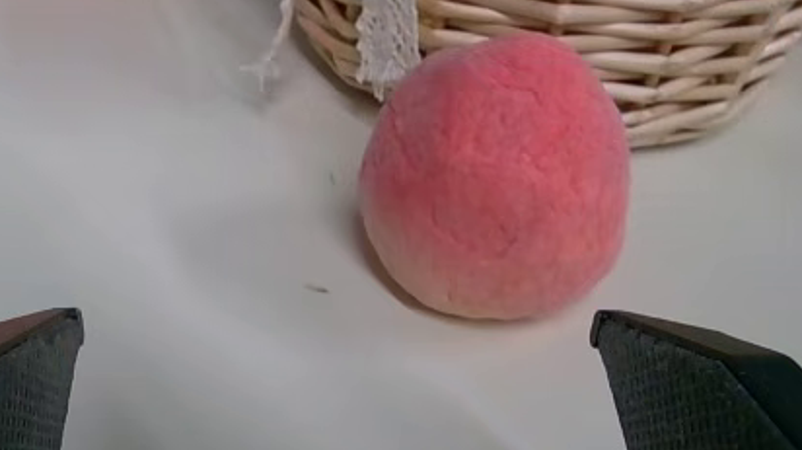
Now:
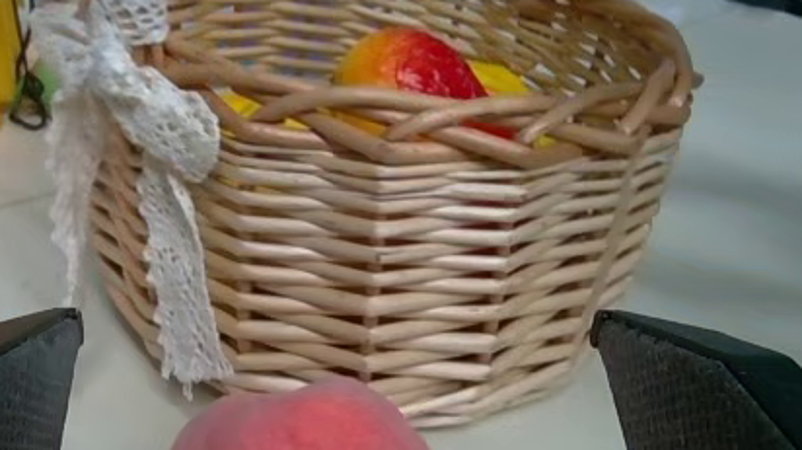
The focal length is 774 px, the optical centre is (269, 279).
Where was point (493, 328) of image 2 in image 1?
[666, 50]
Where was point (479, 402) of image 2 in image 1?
[638, 127]
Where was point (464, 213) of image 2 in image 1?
out of view
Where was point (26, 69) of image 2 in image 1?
out of view
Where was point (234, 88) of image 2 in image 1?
out of view
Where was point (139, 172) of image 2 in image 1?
out of view
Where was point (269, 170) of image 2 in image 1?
out of view
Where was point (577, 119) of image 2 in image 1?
out of view
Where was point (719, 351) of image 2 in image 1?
on the gripper
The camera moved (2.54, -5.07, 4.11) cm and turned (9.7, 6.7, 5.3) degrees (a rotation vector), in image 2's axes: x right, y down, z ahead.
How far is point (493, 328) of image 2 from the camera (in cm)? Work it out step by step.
In image 1: (666, 50)
Lens distortion: small
With the camera's turn undone = (666, 50) rotated by (-9.7, -6.7, -5.3) degrees = (531, 166)
Shift in y = 166 - 328 = -162 px
Pixels from centre = 166 - 279 = -113 px
Depth = (focal length × move down - pixels from centre × move ahead) / shift = (774 × (-5.07) - (-113) × 4.11) / (-162) = (-3924.18 - (-464.43)) / (-162) = -3459.75 / (-162) = 21.4 cm
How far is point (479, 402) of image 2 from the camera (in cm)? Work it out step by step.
In image 1: (638, 127)
Lens distortion: small
With the camera's turn undone = (638, 127) rotated by (-9.7, -6.7, -5.3) degrees = (517, 237)
Shift in y = 237 - 402 = -165 px
Pixels from centre = 237 - 279 = -42 px
Depth = (focal length × move down - pixels from centre × move ahead) / shift = (774 × (-5.07) - (-42) × 4.11) / (-165) = (-3924.18 - (-172.62)) / (-165) = -3751.56 / (-165) = 22.7 cm
